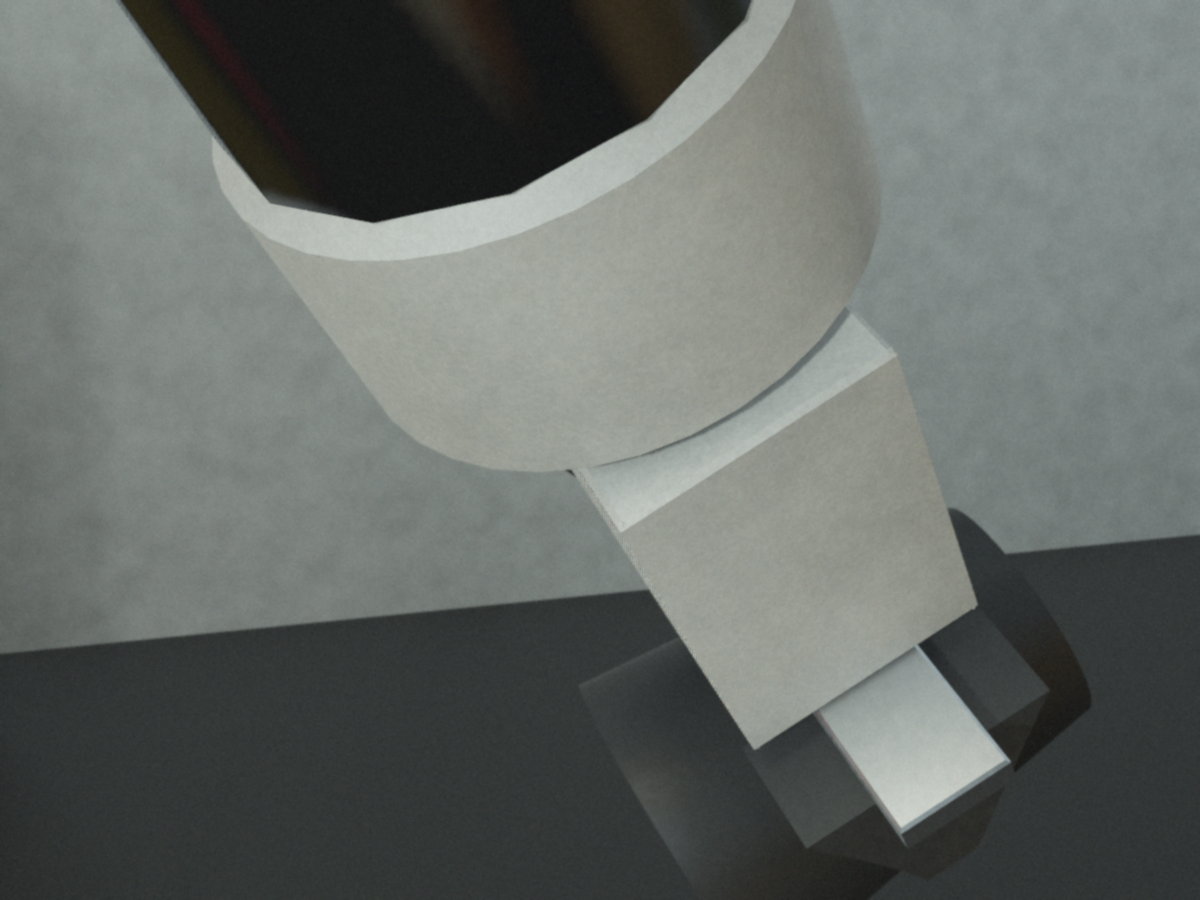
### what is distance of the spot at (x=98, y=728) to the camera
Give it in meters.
2.50 m

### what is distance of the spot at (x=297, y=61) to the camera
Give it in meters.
0.14 m

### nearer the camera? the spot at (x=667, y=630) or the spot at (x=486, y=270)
the spot at (x=486, y=270)

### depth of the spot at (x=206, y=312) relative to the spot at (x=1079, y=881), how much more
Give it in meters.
0.44 m

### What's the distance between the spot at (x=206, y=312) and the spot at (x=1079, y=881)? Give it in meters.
1.64 m

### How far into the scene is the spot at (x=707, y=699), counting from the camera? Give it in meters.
0.28 m

